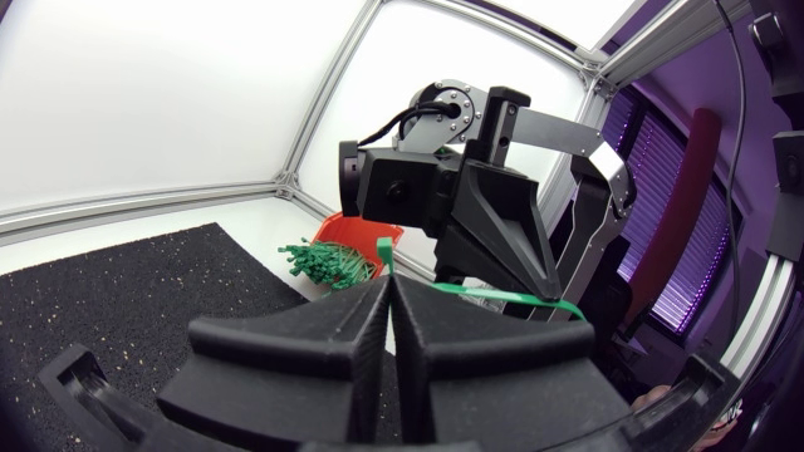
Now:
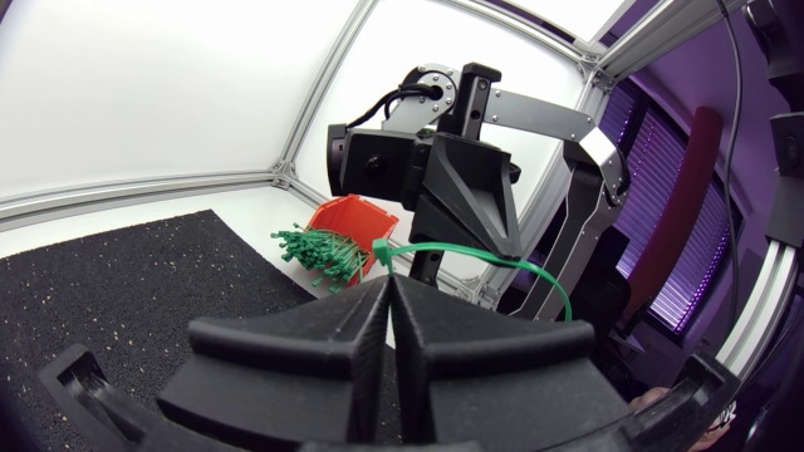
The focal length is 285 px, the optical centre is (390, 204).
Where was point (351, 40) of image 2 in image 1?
[353, 50]
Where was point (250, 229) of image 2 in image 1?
[256, 242]
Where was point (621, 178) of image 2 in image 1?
[627, 192]
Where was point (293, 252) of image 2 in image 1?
[301, 267]
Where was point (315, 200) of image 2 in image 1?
[320, 211]
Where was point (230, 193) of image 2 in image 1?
[234, 205]
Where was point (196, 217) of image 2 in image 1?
[201, 231]
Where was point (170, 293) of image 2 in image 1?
[178, 310]
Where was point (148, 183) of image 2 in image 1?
[152, 197]
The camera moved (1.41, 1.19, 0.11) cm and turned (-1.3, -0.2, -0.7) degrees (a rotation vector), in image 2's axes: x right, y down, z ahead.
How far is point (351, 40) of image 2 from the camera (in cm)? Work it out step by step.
Same point in image 1: (353, 50)
Lens distortion: too large to triangulate
Depth by eye ~ 77.4 cm
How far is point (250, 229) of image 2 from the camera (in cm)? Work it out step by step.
Same point in image 1: (256, 242)
Lens distortion: too large to triangulate
Depth by eye ~ 56.6 cm
